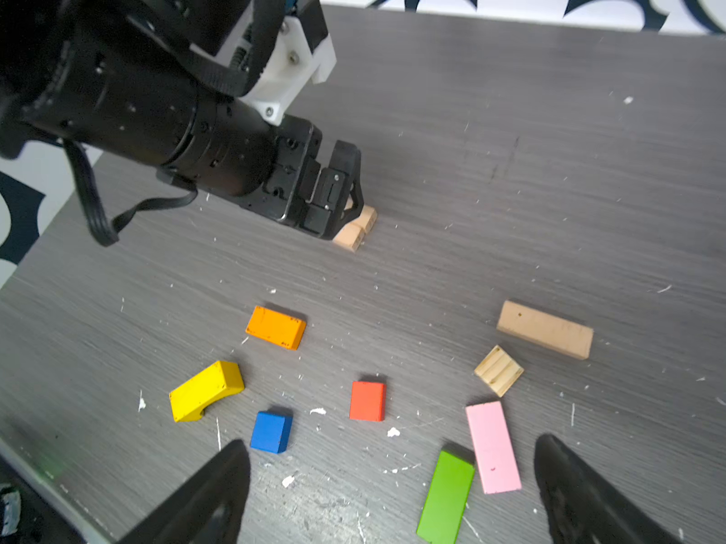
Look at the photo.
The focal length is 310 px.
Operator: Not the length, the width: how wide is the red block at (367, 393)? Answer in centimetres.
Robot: Roughly 3.0cm.
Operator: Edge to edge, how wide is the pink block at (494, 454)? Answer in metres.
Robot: The pink block at (494, 454): about 0.029m.
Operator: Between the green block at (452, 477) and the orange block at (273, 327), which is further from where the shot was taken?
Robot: The orange block.
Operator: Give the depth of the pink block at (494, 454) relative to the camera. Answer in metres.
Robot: Roughly 0.242m.
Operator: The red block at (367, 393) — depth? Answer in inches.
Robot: 10.8in.
